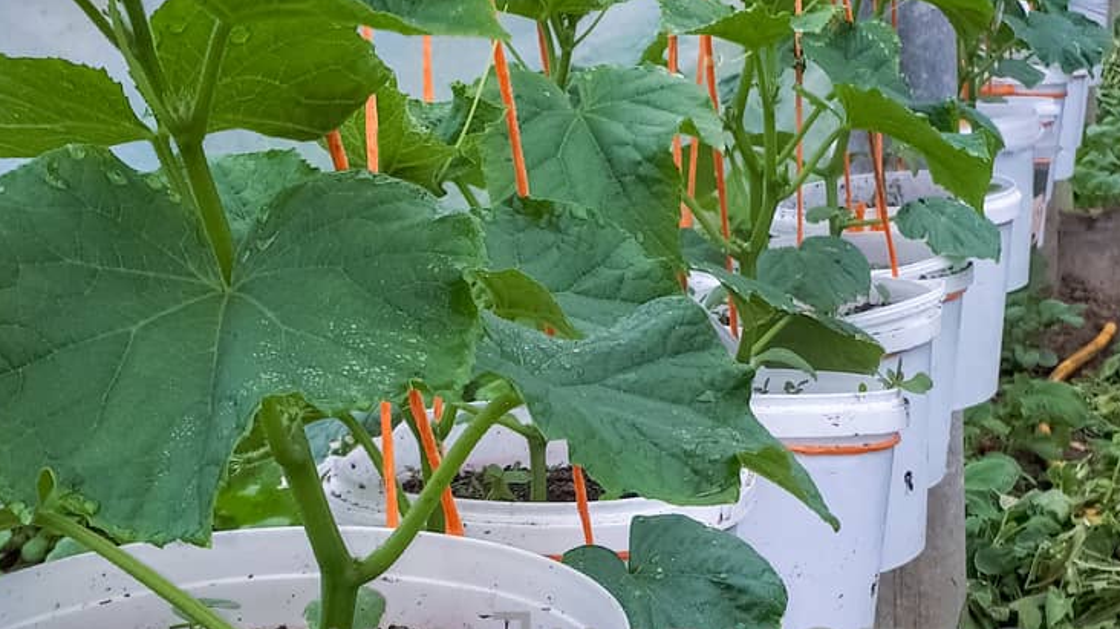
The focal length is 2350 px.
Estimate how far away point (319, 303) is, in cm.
66.0
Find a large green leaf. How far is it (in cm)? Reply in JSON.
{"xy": [649, 401], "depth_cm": 77.7}
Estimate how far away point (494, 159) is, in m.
0.942
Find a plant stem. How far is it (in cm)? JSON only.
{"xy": [329, 573], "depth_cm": 78.8}
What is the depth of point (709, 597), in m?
0.904
